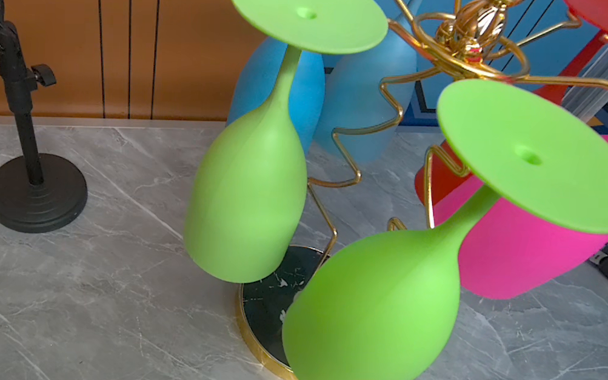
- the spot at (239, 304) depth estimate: 41.7 centimeters.
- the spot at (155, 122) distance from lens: 59.6 centimeters.
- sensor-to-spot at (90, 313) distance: 36.8 centimeters.
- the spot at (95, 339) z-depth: 35.2 centimeters.
